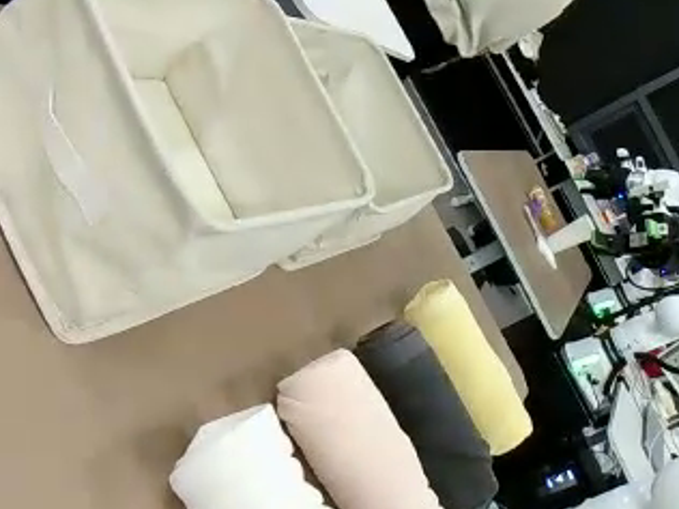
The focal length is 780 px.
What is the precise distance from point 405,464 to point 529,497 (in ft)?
6.869

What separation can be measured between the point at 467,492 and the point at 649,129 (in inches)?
162.10

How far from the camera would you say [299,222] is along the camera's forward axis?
0.539m

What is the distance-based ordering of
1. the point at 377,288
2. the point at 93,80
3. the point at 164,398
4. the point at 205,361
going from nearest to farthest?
the point at 93,80 < the point at 164,398 < the point at 205,361 < the point at 377,288

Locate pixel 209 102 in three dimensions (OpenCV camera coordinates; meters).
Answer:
(-0.122, -0.141, 0.709)

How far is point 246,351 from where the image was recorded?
0.629 metres

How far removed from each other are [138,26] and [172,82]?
0.111m

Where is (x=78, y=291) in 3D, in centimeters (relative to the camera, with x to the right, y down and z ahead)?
(-16.1, 2.0, 46.2)

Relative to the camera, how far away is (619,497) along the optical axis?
102.1 cm

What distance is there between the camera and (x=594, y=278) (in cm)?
306.9

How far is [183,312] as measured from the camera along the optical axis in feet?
1.936

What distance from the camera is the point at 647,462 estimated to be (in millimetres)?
2296

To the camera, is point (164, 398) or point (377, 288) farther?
point (377, 288)

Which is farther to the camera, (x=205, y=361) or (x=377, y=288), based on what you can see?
(x=377, y=288)

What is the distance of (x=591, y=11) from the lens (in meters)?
4.404

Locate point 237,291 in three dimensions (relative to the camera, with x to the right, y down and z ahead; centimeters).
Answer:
(-8.8, 3.0, 66.5)

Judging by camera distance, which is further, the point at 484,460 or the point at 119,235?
the point at 484,460

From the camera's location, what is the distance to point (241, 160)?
2.310 ft

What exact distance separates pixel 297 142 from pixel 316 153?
0.021m

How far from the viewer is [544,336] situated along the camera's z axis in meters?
2.088

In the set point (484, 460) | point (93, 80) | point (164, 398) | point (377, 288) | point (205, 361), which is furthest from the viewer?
point (377, 288)

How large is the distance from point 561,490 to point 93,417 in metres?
2.321

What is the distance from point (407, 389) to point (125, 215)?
1.232 feet
